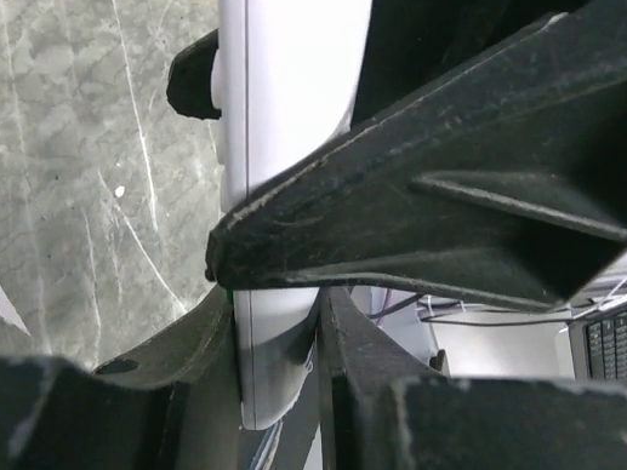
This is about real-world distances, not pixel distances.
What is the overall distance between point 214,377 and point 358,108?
0.081m

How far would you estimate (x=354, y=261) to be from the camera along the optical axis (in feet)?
0.292

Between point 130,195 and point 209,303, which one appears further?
point 130,195

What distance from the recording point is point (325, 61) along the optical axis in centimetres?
6.5

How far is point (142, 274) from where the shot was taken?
26.2cm

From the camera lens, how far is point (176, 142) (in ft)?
1.017

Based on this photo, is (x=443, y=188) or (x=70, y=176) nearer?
(x=443, y=188)

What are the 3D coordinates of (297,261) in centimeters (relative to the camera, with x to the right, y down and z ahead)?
(-0.3, 0.4, 8.3)

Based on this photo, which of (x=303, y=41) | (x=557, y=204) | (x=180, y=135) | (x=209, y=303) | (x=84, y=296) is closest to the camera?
(x=303, y=41)

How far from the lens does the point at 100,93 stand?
0.839 feet

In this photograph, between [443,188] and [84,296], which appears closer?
[443,188]

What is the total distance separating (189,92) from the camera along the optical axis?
10.9 centimetres

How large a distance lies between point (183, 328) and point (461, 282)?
0.190ft

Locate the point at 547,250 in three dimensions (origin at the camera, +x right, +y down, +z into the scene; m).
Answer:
(0.050, 0.003, 0.102)

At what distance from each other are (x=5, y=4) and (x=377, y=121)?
8.83 inches

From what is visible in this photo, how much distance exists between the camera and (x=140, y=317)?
254 millimetres

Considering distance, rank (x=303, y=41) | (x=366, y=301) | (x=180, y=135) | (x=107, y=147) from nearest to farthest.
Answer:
(x=303, y=41) < (x=107, y=147) < (x=180, y=135) < (x=366, y=301)

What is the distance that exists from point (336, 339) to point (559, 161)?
0.170 feet

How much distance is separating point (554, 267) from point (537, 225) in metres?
0.012

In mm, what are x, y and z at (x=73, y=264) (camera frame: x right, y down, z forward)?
(-114, 14, 222)

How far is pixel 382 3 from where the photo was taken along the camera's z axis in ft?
0.356

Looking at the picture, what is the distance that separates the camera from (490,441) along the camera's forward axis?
0.103 ft

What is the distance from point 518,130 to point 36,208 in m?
0.207
